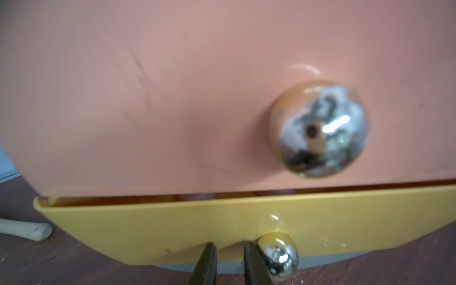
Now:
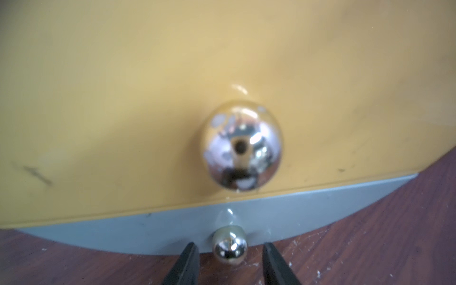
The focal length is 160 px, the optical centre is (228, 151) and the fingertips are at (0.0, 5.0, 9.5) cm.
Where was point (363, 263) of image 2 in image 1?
[360, 284]
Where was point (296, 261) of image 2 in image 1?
[307, 279]
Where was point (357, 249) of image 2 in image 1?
[355, 273]
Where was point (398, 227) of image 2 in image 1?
[391, 257]
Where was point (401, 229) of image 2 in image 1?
[393, 259]
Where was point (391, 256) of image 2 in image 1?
[383, 281]
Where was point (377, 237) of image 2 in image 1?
[373, 264]
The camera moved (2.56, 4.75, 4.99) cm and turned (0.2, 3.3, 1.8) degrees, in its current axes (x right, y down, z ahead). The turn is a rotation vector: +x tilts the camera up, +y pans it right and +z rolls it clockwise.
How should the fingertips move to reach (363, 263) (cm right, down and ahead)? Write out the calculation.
Match in image 1: (360, 284)
Lens distortion: small
Without the rotation = (360, 284) rotated by (-0.2, -3.3, -1.8) degrees = (349, 275)
Parallax in x = 349 - 363 = -14 px
Pixels from centre = 349 - 228 = 121 px
Depth = (focal length · move right - pixels from centre · move ahead) / parallax = (160 · 2.56 - 121 · 4.99) / (-14) = (409.6 - 603.79) / (-14) = -194.19 / (-14) = 13.9 cm
Right of the camera ≈ 11.9 cm
Down from the camera ≈ 9.1 cm
Offset = (right, down, depth) - fingertips = (11.9, 9.1, 13.9) - (0.0, 5.0, 9.5) = (11.9, 4.1, 4.4) cm
Is that point where the fingertips would close? no
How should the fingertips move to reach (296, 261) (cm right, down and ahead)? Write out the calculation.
Match in image 1: (307, 279)
Lens distortion: small, but non-square pixels can throw off triangulation
Depth ≈ 14.3 cm
Right of the camera ≈ 6.1 cm
Down from the camera ≈ 9.1 cm
Offset = (right, down, depth) - fingertips = (6.1, 9.1, 14.3) - (0.0, 5.0, 9.5) = (6.1, 4.1, 4.8) cm
Is that point where the fingertips would close? no
